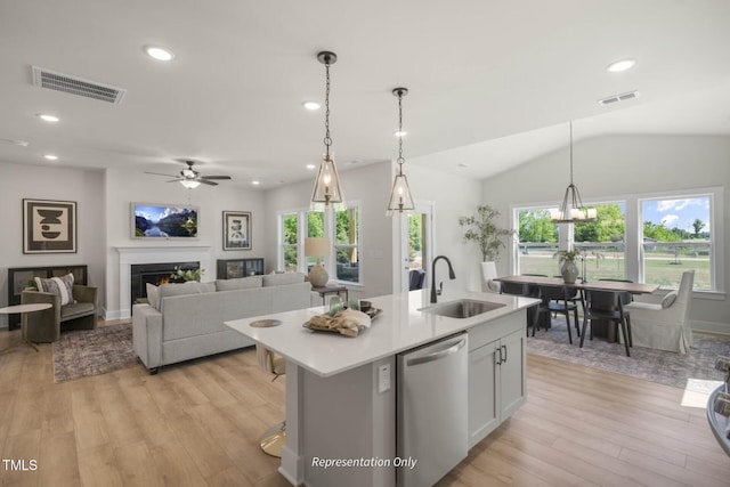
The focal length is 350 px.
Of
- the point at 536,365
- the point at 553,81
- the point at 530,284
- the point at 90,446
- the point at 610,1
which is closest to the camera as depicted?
the point at 610,1

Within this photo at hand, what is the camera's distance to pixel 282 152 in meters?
5.11

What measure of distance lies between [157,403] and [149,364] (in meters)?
0.71

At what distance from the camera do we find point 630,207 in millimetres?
5746

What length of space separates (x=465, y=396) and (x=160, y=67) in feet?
10.1

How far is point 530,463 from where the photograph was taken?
7.00 feet

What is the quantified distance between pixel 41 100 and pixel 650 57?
4994 millimetres

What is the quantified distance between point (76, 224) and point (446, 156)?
21.7 ft

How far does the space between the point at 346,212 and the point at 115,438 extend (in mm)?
4847

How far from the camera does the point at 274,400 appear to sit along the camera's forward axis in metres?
2.97

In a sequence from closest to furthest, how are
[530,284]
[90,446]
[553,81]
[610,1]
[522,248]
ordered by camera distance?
[610,1]
[90,446]
[553,81]
[530,284]
[522,248]

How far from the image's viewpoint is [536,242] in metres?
6.98

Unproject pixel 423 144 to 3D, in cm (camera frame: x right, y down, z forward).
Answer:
(80, -134, 471)

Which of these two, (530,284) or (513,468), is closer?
(513,468)

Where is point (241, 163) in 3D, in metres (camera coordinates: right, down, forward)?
(-2.08, -1.34, 5.84)

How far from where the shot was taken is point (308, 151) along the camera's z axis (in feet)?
16.6

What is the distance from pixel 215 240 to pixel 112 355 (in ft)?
12.9

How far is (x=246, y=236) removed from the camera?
27.3ft

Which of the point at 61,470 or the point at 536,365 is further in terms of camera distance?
the point at 536,365

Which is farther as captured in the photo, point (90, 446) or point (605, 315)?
point (605, 315)

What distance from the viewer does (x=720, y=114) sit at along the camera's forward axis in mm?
4305

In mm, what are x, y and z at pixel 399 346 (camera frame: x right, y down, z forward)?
(164, 485, 1644)

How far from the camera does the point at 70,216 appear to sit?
611 centimetres
